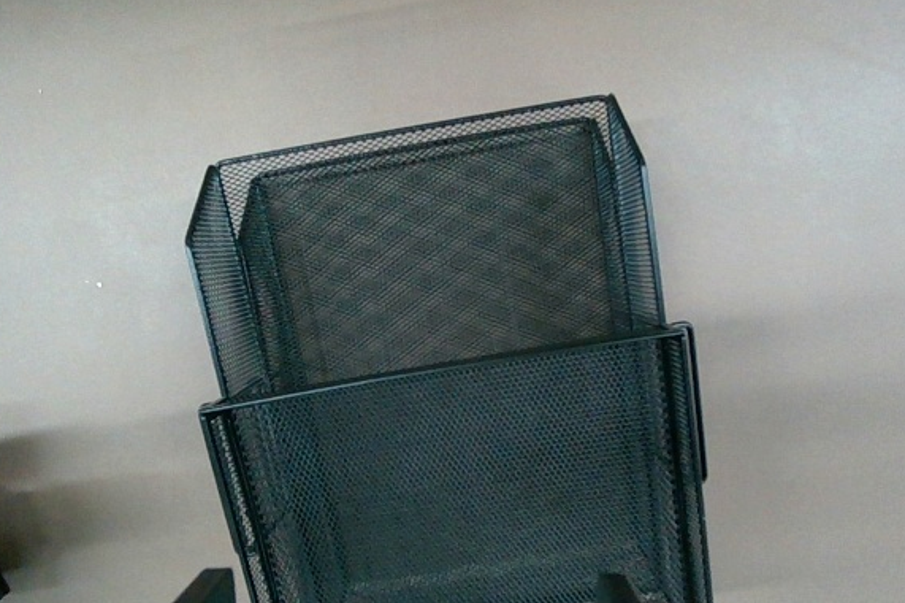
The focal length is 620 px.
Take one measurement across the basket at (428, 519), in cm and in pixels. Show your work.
True size ≈ 24.9 cm
Edges: (248, 574), (699, 503)
Size in pixels = √((699 - 248)² + (574 - 503)²) = 457 px
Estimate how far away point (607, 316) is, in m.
0.450
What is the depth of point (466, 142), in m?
0.428
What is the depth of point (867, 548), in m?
0.479
